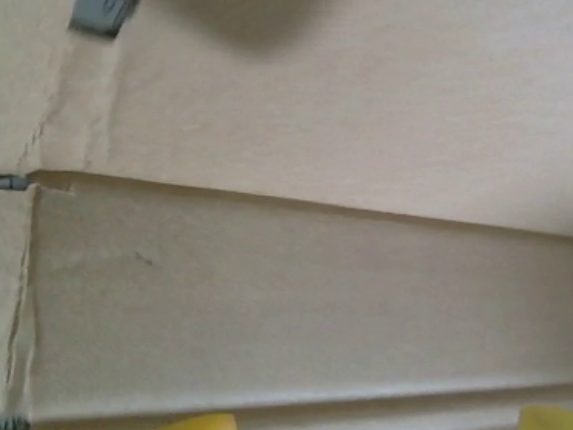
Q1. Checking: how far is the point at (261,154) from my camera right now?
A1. About 13 centimetres

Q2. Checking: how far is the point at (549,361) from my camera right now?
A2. About 20 centimetres

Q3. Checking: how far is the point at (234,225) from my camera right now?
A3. About 15 centimetres

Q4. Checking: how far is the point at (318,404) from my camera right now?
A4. About 16 centimetres

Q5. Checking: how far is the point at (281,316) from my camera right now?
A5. About 15 centimetres

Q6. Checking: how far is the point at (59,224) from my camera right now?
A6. About 13 centimetres

